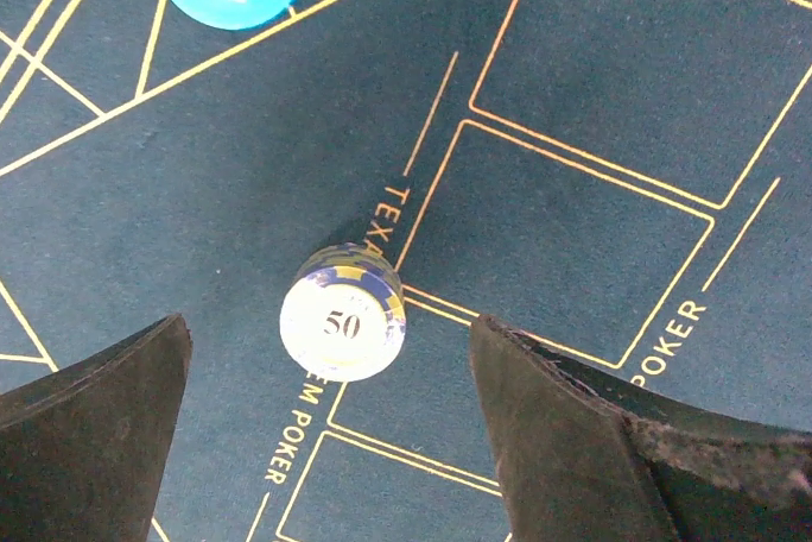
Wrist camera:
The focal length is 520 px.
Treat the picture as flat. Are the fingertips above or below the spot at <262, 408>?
Above.
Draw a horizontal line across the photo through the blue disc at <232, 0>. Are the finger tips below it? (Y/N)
Y.
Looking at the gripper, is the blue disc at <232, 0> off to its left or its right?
Left.
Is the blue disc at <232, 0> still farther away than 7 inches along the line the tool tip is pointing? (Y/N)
N.
